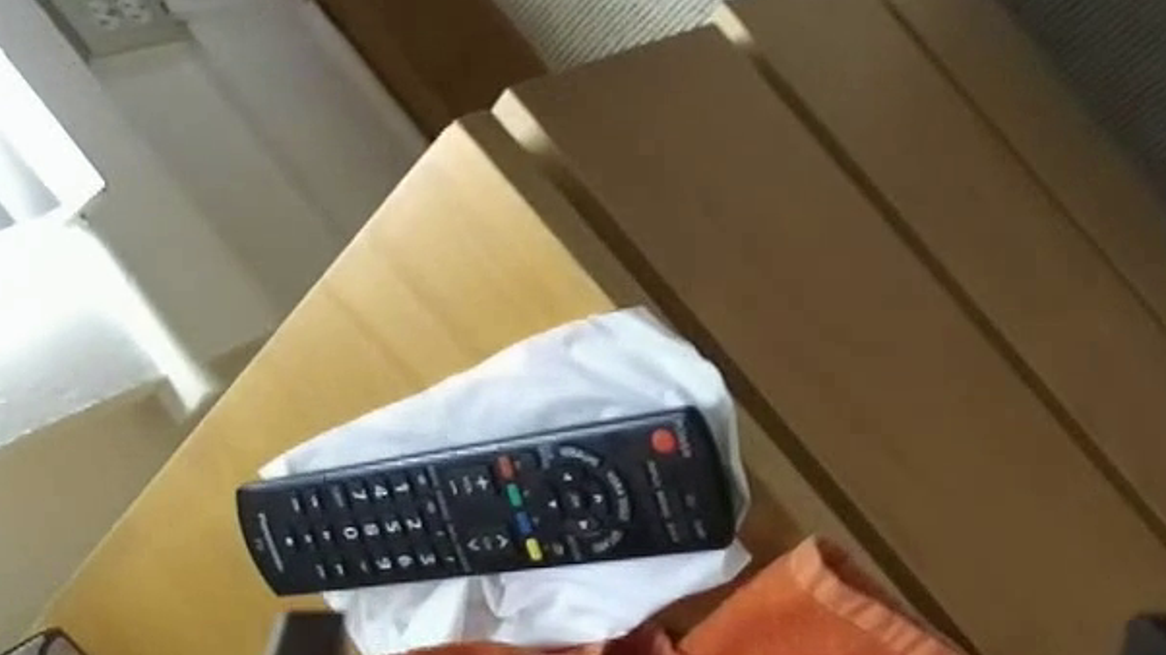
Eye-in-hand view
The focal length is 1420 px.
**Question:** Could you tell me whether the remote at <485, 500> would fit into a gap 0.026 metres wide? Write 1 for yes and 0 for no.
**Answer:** 0

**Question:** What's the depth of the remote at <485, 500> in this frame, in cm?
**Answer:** About 51.4 centimetres.

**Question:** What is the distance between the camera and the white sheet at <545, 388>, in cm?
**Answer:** About 49.7 centimetres.

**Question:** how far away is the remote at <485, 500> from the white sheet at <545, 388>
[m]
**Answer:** About 0.047 metres.

